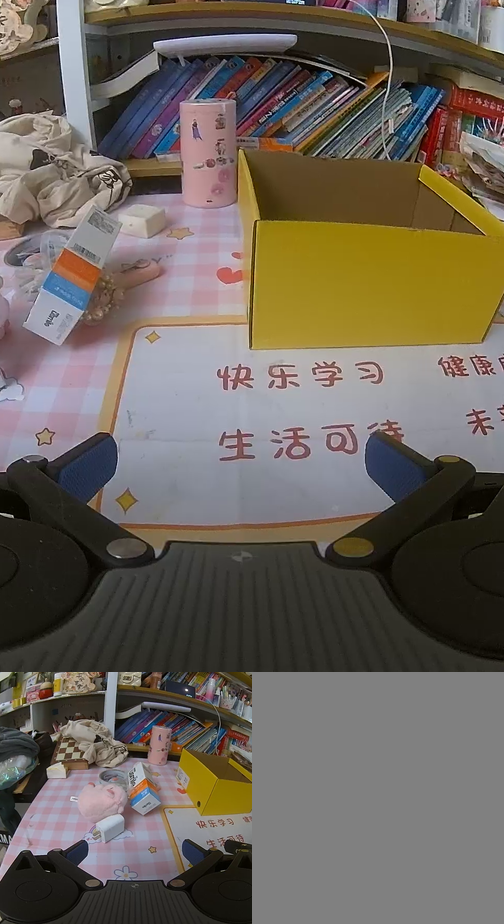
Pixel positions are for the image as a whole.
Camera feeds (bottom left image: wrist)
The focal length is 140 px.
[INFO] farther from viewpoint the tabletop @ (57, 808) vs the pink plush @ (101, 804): the tabletop
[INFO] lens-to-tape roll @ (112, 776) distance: 400 mm
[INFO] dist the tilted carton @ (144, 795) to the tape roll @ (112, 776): 141 mm
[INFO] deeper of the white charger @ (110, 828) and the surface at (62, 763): the surface at (62, 763)
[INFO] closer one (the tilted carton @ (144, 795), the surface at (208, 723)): the tilted carton @ (144, 795)
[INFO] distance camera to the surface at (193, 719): 610 mm
